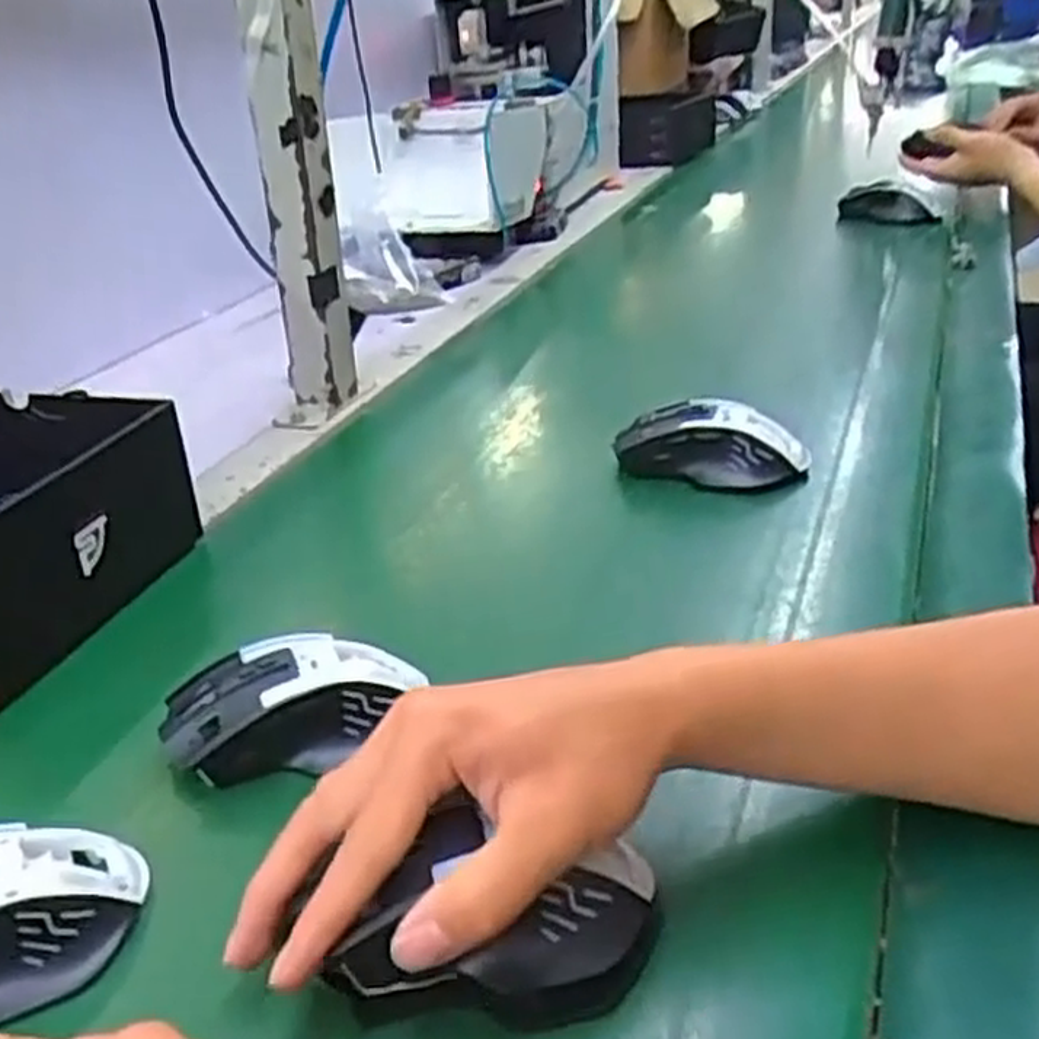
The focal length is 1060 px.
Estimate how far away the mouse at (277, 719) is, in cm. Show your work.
Opposite edges: (165, 713), (427, 684)
Actual size ≈ 11.5 cm
Size in pixels = √((427 - 165)² + (713 - 684)²) = 264 px
Depth = focal length × actual size / size in pixels = 1060 × 11.5 / 264 = 46.2 cm
